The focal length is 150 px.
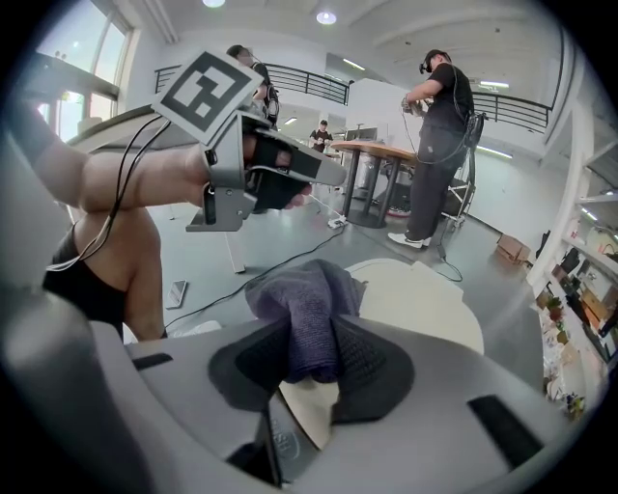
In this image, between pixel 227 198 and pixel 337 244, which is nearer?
pixel 227 198

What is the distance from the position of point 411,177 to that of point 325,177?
2139 mm

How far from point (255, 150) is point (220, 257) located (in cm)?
86.6

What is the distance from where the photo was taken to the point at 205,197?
127mm

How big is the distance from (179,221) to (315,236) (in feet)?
4.686

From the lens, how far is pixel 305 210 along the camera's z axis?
1.670 m

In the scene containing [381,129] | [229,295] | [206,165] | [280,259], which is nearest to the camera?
[206,165]

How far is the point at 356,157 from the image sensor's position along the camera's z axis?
4.244ft

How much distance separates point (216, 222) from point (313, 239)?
0.966 m

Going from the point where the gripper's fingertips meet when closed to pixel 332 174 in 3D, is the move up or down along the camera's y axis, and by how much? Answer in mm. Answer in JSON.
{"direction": "up", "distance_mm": 126}

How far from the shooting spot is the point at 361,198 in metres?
2.474

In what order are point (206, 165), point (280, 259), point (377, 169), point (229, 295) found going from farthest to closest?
1. point (377, 169)
2. point (280, 259)
3. point (229, 295)
4. point (206, 165)

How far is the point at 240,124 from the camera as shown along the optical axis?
82mm

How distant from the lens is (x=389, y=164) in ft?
5.830

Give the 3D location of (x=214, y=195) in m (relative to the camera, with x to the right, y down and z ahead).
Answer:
(-0.089, -0.044, 0.119)

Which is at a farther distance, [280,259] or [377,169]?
[377,169]

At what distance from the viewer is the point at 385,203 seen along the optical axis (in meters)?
1.355

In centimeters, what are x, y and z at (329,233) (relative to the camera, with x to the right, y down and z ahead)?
(17.1, -7.5, 121.8)

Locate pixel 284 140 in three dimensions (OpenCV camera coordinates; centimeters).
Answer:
(-2.1, -8.7, 10.9)

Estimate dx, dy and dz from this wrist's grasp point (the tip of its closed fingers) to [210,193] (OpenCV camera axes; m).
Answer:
(-0.094, -0.102, 0.021)

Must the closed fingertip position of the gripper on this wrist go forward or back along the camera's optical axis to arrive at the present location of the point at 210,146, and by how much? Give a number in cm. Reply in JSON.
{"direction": "back", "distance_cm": 2.3}

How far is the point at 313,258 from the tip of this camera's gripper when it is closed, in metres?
0.784

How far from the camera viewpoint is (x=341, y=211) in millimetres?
1767

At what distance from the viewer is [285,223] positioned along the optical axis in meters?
1.320

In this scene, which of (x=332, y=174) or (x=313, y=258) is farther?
(x=313, y=258)

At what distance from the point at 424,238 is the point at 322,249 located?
0.867 meters

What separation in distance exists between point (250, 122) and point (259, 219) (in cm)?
134.6
